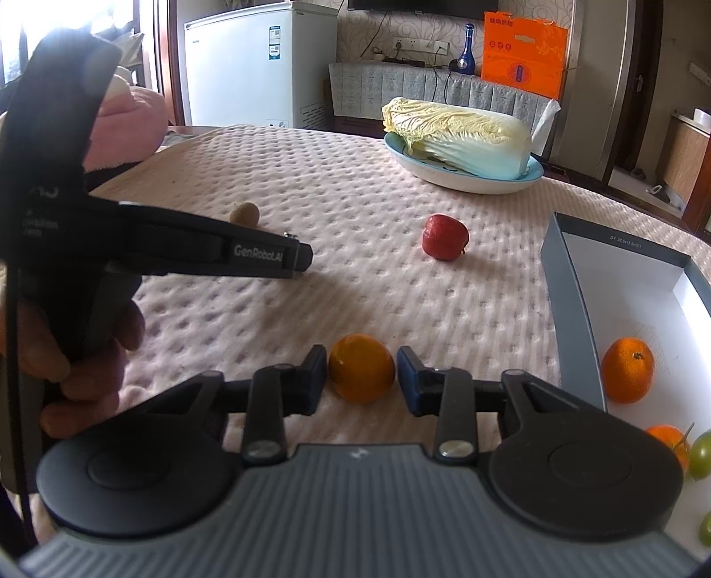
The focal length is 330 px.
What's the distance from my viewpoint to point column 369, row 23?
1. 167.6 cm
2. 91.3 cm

1

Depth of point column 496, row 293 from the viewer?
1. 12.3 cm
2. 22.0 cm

2

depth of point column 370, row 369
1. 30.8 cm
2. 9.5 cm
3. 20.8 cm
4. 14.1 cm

4

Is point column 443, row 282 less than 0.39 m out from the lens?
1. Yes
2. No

1

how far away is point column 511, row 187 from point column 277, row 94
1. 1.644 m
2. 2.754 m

1

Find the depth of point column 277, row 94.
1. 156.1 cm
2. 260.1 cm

1

